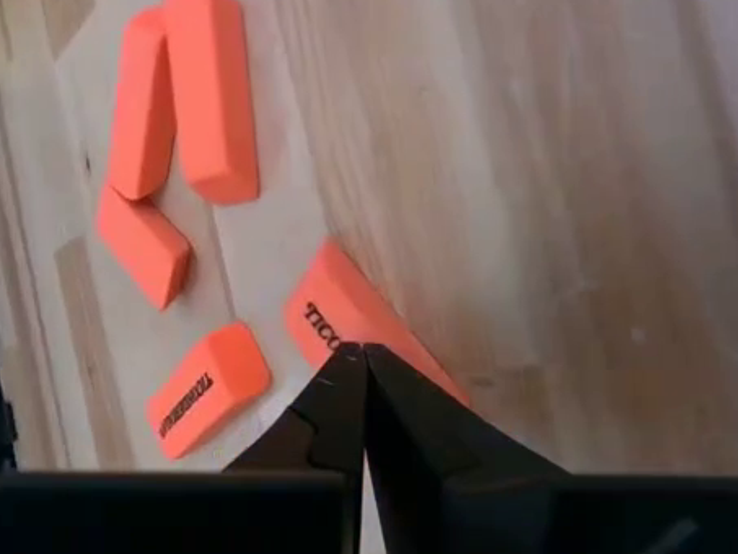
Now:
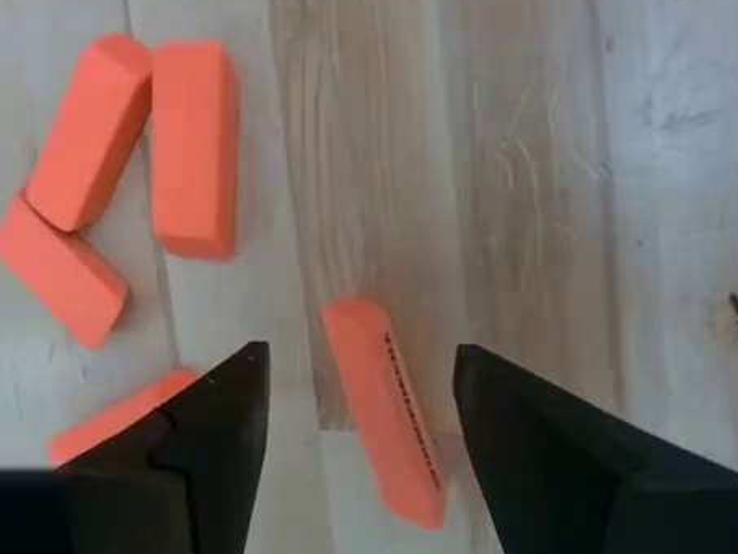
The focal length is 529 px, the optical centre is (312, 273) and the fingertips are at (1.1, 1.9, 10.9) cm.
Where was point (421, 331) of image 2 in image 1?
[445, 227]
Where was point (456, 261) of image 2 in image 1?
[469, 122]
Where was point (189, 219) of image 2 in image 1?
[206, 156]
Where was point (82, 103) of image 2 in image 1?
[128, 78]
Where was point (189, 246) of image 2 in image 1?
[216, 188]
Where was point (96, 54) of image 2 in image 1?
[132, 30]
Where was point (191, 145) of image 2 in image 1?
[198, 82]
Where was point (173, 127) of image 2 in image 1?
[183, 70]
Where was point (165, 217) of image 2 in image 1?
[189, 163]
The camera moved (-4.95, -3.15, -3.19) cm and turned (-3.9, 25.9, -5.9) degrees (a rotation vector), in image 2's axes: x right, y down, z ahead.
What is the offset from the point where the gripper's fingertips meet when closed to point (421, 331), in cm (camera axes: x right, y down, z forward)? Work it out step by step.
Same point in image 1: (445, 227)
Lens distortion: small
Without the rotation = (445, 227) rotated by (3.9, -25.9, 5.9) degrees = (208, 192)
Parallax in x = 208 − 421 = -213 px
Pixels from centre = 208 − 312 = -104 px
Depth = (focal length × move right − pixels from centre × move ahead) / parallax = (529 × (-4.95) − (-104) × (-3.19)) / (-213) = (-2618.55 − 331.76) / (-213) = -2950.31 / (-213) = 13.9 cm
Right of the camera = (x − centre x) × depth / focal length = (421 − 312) × 13.9 / 529 = 2.9 cm
Down from the camera = (y − centre y) × depth / focal length = (331 − 273) × 13.9 / 529 = 1.5 cm
Offset = (right, down, depth) − fingertips = (2.9, 1.5, 13.9) − (1.1, 1.9, 10.9) = (1.8, -0.4, 3.0) cm
Between the fingers? no
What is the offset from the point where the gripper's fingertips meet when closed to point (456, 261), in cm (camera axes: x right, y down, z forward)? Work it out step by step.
Same point in image 1: (469, 122)
Lens distortion: small
Without the rotation = (469, 122) rotated by (3.9, -25.9, 5.9) degrees = (242, 92)
Parallax in x = 242 − 456 = -214 px
Pixels from centre = 242 − 312 = -70 px
Depth = (focal length × move right − pixels from centre × move ahead) / parallax = (529 × (-4.95) − (-70) × (-3.19)) / (-214) = (-2618.55 − 223.3) / (-214) = -2841.85 / (-214) = 13.3 cm
Right of the camera = (x − centre x) × depth / focal length = (456 − 312) × 13.3 / 529 = 3.6 cm
Down from the camera = (y − centre y) × depth / focal length = (261 − 273) × 13.3 / 529 = -0.3 cm
Offset = (right, down, depth) − fingertips = (3.6, -0.3, 13.3) − (1.1, 1.9, 10.9) = (2.5, -2.2, 2.4) cm
Between the fingers? no
